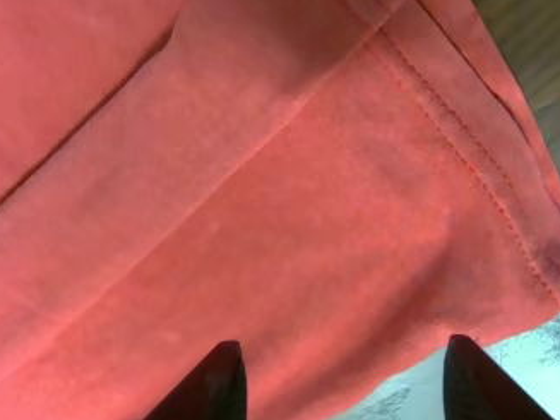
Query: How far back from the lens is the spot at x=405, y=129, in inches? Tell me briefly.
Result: Roughly 6.2 inches.
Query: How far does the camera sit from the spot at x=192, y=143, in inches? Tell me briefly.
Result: 6.8 inches from the camera.
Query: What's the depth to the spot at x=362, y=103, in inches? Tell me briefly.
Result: Close to 6.2 inches.
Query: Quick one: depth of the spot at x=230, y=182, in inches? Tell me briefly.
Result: Around 6.9 inches.
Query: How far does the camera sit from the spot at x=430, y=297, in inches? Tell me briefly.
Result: Depth: 6.8 inches.
